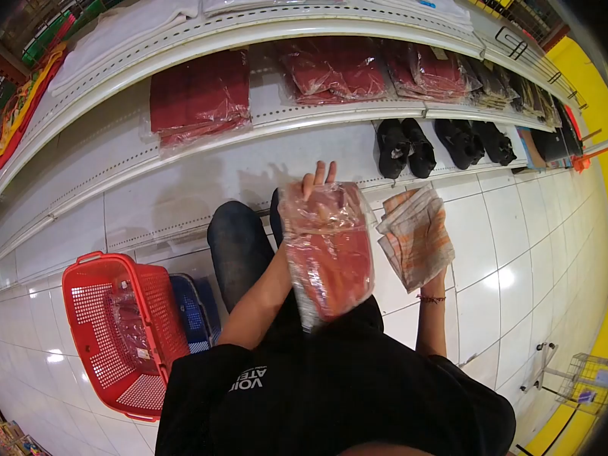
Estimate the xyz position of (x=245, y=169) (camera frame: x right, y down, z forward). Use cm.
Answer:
(-17.5, -17.9, 67.9)

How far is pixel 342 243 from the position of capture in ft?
1.277

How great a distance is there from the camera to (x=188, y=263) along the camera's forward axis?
79.8cm

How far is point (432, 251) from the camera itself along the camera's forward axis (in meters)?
0.396

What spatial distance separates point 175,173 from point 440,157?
0.925 m

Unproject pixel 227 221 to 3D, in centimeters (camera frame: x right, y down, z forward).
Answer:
(-18.0, -1.7, 53.6)

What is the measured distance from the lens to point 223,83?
0.348 meters

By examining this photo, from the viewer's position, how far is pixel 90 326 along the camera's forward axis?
38.7 cm

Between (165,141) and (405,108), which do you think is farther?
(405,108)

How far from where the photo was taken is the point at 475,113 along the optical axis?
47.9 centimetres

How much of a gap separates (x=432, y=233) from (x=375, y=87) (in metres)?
0.304

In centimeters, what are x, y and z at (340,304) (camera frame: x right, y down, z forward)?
(6.1, 12.4, 36.6)

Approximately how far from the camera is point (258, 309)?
0.364 meters

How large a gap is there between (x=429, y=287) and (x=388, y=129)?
55.4 cm

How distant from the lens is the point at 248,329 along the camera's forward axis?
1.144ft

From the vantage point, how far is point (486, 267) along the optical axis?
0.901 m

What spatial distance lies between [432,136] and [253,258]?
764 millimetres

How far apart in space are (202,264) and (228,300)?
370 millimetres

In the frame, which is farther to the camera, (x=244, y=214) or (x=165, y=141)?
(x=244, y=214)

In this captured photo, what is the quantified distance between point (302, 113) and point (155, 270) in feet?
1.579
